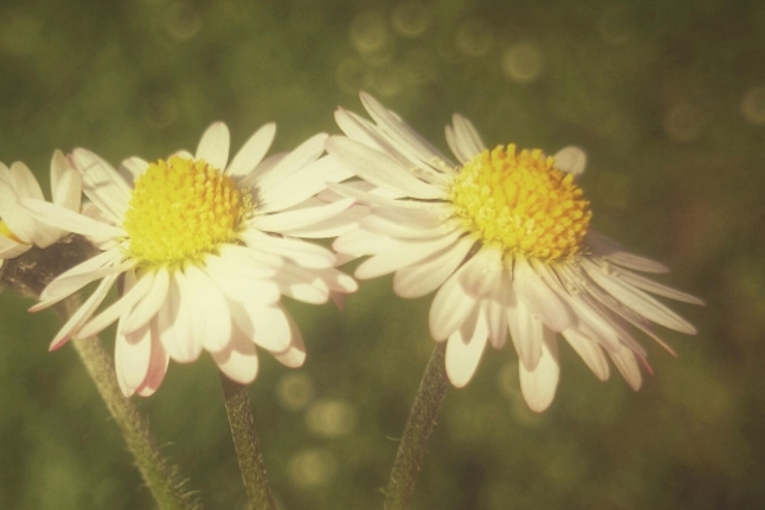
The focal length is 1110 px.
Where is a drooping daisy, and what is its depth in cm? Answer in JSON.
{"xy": [497, 252], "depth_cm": 6.4}
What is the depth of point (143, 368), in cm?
5.7
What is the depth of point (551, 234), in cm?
6.4
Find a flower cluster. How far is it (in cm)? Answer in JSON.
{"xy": [269, 250], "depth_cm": 6.1}
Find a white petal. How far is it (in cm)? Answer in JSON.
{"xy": [383, 170], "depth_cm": 6.4}
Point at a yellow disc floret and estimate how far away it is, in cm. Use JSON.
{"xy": [522, 203], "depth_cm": 6.4}
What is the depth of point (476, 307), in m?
0.059
